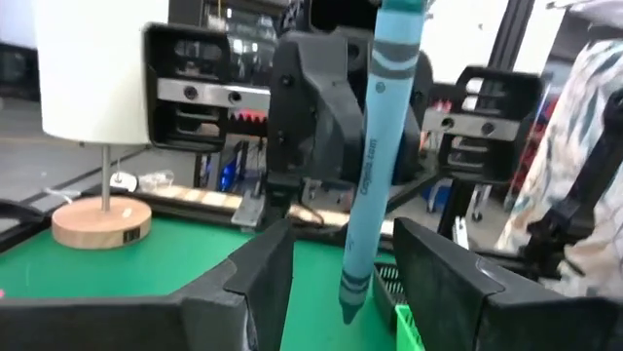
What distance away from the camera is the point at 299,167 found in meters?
0.147

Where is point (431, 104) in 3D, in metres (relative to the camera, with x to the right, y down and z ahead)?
(0.060, -0.038, 0.161)

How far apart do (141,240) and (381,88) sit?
0.558m

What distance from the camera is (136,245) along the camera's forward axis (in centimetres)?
50.6

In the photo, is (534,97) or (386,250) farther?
(386,250)

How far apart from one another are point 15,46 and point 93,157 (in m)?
1.623

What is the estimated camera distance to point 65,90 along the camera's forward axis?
40.0 centimetres

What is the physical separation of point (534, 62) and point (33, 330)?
4329 mm

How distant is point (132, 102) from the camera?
0.432 m

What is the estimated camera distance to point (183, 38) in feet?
0.466

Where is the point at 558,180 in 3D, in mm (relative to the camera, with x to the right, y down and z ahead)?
(1601, 16, 2048)

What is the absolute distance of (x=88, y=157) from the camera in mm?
2540

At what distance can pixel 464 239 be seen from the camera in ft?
2.025

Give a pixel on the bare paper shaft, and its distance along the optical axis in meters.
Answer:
[375,167], 0.082 meters

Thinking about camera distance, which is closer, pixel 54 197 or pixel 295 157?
pixel 295 157

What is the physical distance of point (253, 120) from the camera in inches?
6.27

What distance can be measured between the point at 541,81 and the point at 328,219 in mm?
618

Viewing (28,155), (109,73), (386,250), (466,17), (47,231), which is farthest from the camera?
(466,17)
